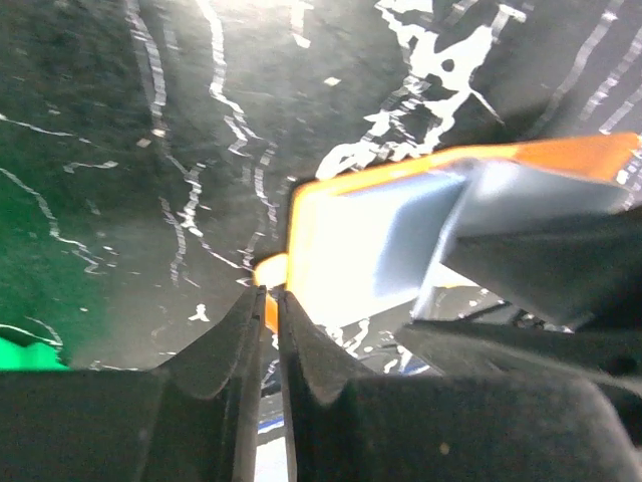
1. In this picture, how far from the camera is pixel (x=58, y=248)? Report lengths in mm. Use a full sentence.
Pixel (x=58, y=248) appears at a camera distance of 137 mm.
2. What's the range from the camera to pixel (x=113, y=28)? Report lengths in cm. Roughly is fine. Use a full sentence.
From the viewpoint of this photo, pixel (x=113, y=28) is 10 cm away.
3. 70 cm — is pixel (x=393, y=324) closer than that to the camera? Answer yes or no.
Yes
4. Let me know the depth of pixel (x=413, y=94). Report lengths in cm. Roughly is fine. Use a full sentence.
The depth of pixel (x=413, y=94) is 15 cm.
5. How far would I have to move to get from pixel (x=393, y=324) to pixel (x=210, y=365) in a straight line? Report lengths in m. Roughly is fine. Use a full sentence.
Measured point to point, pixel (x=393, y=324) and pixel (x=210, y=365) are 0.25 m apart.
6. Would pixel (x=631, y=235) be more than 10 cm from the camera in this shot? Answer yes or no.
Yes
